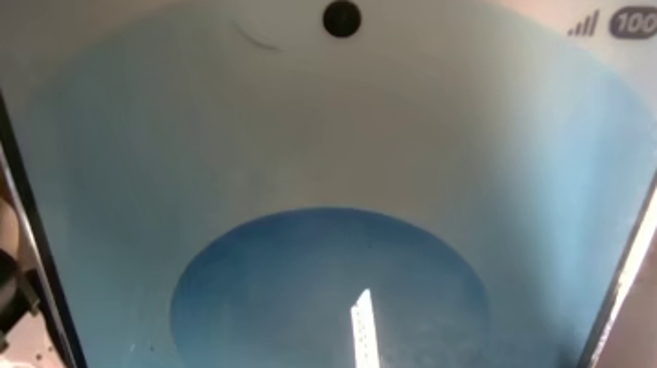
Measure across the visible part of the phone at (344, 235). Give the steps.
Physical span: about 7.1 cm
Edge pixels: (30, 235), (650, 235)
Span in the image = 650 - 30 = 620 px
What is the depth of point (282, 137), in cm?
6.2
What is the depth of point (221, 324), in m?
0.07
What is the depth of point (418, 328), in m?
0.07
